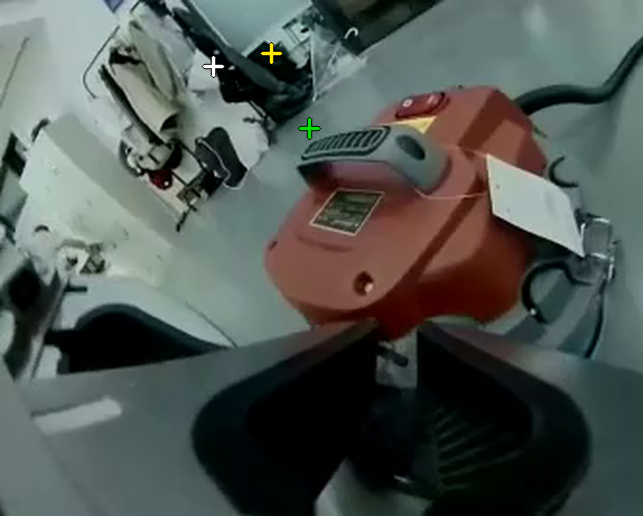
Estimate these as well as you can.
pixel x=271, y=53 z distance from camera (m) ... 2.05
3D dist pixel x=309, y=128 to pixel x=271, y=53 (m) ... 0.95
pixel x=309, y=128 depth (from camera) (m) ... 1.76
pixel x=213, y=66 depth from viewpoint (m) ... 1.79
